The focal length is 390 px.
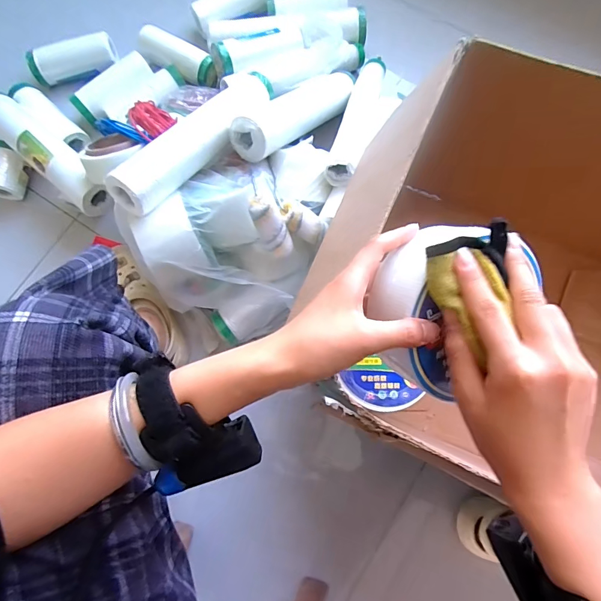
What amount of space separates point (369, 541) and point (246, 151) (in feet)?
2.190

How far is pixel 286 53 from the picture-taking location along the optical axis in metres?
0.748

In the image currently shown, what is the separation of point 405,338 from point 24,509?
9.32 inches

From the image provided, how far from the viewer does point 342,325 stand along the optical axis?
0.808ft

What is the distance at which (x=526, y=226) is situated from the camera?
757mm

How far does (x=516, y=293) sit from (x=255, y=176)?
0.452 m

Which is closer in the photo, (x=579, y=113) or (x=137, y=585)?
(x=137, y=585)

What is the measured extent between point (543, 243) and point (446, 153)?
253 mm

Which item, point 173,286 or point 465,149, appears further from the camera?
point 465,149

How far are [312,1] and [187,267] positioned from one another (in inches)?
26.40

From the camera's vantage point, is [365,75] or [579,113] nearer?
[579,113]

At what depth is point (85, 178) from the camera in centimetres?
64.6

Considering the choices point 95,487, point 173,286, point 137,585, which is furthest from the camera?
point 173,286

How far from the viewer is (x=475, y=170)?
0.746 metres

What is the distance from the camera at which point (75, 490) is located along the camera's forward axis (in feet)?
0.771

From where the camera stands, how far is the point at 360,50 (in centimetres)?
81.2

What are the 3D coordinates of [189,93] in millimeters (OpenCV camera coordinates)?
(-219, -409, 777)

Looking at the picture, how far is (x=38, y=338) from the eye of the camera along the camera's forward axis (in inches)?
10.74

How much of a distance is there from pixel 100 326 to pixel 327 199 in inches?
17.98

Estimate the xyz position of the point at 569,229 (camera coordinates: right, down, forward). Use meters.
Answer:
(0.497, -0.131, 0.728)

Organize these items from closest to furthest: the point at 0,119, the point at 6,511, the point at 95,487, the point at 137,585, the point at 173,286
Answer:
the point at 6,511
the point at 95,487
the point at 137,585
the point at 173,286
the point at 0,119

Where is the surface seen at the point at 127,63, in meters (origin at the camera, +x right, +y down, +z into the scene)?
(-0.361, -0.495, 0.823)

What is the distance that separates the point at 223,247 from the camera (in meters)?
0.612
